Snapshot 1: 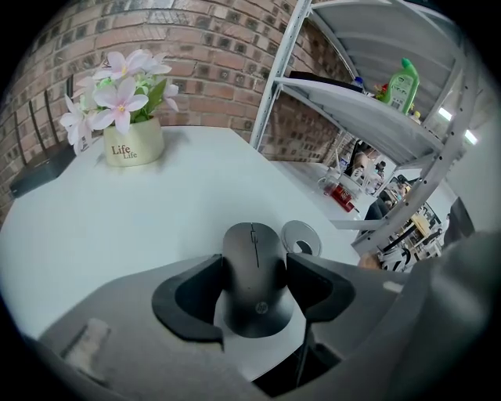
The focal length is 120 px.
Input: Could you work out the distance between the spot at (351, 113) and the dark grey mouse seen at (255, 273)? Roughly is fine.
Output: 64 cm.
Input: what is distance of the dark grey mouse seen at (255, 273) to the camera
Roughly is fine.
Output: 8 cm.
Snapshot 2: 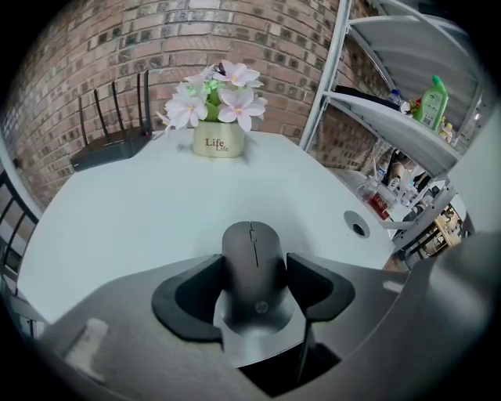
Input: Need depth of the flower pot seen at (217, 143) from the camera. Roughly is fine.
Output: 24 cm.
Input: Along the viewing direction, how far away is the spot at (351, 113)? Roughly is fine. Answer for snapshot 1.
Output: 35 cm.
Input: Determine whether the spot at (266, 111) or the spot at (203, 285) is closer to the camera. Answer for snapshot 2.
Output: The spot at (203, 285).
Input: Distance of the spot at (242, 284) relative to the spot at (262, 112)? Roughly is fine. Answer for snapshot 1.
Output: 56 cm.
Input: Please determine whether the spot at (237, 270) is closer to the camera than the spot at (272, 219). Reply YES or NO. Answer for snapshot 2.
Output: YES.
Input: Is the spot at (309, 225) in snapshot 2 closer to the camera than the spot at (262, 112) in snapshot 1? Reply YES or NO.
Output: YES.
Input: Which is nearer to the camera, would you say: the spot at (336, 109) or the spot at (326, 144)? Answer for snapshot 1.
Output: The spot at (336, 109).
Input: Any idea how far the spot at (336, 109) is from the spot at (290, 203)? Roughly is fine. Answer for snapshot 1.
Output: 61 cm.
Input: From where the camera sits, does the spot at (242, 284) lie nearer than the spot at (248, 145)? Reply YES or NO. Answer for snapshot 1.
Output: YES.
